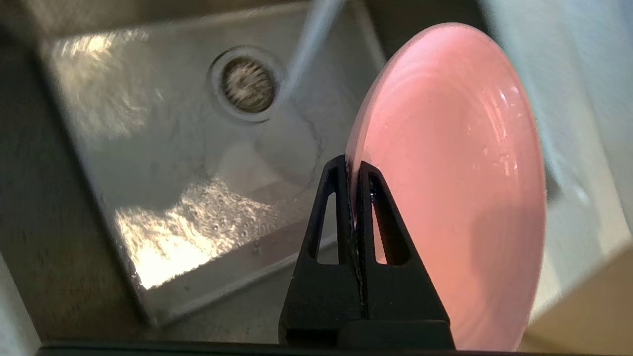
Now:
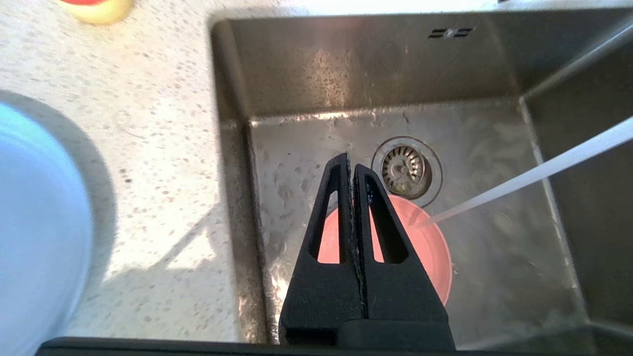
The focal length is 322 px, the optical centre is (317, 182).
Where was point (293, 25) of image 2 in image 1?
out of view
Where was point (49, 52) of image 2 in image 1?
out of view
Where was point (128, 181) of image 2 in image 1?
out of view
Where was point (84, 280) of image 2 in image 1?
out of view
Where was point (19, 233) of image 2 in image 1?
out of view
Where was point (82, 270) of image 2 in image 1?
out of view
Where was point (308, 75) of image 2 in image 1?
out of view
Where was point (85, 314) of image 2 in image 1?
out of view
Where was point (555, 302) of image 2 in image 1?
hidden
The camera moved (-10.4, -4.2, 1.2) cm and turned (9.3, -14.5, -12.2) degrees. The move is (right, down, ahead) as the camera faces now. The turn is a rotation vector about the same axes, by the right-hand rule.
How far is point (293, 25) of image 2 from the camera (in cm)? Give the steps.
Match in image 1: out of view, so can't triangulate
Depth by eye ≈ 31.2 cm
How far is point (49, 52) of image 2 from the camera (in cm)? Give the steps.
Match in image 1: out of view, so can't triangulate
Depth by eye ≈ 23.9 cm
